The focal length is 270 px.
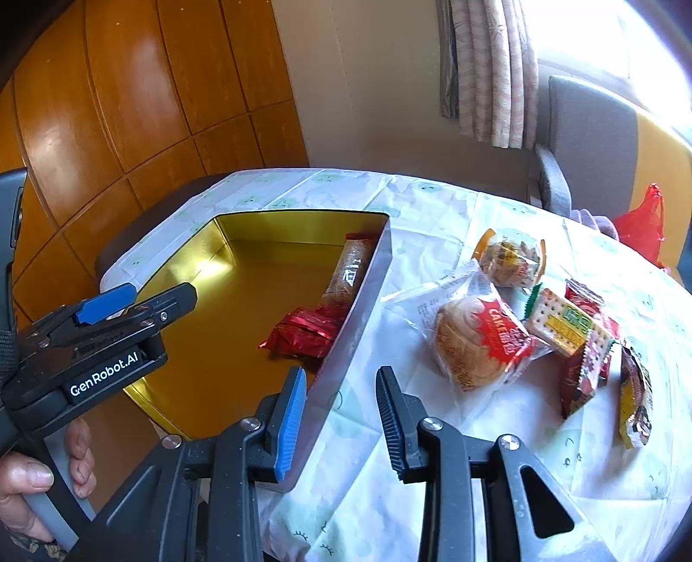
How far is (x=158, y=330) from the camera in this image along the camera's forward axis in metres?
0.092

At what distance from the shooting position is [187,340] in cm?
27.2

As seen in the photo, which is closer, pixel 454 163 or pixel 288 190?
pixel 288 190

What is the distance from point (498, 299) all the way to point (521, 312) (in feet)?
0.275

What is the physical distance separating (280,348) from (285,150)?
1.657 metres

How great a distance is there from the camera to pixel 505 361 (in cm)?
16.0

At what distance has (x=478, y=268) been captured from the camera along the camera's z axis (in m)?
0.231

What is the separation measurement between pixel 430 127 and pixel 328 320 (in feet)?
4.336

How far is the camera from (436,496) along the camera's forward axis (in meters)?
0.048

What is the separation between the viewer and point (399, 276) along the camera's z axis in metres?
0.285

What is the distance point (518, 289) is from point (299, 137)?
1782 millimetres

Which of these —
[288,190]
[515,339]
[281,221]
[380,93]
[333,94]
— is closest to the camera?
[515,339]

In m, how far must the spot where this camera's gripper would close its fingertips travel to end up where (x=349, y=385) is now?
0.084

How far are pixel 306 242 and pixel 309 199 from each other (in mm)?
143

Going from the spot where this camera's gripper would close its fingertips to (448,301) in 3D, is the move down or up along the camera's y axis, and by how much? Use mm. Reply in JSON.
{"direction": "up", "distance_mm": 37}

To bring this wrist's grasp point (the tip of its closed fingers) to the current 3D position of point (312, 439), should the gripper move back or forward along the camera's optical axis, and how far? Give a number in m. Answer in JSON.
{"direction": "forward", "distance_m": 0.038}

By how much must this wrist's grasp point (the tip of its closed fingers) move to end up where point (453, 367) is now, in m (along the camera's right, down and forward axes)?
(0.079, 0.010, 0.043)

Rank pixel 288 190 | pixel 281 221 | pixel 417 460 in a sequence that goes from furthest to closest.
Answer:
pixel 288 190, pixel 281 221, pixel 417 460

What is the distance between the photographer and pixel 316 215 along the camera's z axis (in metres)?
0.310

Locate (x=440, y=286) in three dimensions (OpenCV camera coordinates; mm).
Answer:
(87, -14, 220)

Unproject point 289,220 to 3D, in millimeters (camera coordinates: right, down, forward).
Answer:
(-66, -107, 332)

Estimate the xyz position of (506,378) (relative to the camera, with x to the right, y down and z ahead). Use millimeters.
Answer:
(124, 56, 163)

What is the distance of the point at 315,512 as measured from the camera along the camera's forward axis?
0.140m

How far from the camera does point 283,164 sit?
1.543 meters

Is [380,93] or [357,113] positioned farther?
[357,113]

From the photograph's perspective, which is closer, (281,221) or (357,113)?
(281,221)

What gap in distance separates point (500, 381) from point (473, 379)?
0.90 inches
